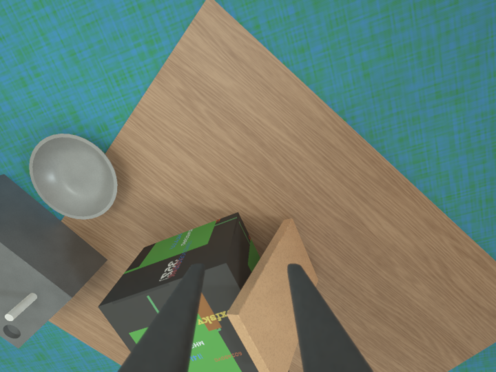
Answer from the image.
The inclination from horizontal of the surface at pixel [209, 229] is 90°.
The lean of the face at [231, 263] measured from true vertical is 0°.
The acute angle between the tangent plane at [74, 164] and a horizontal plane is 0°.
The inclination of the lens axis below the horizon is 71°.
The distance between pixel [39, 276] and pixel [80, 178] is 9 cm.
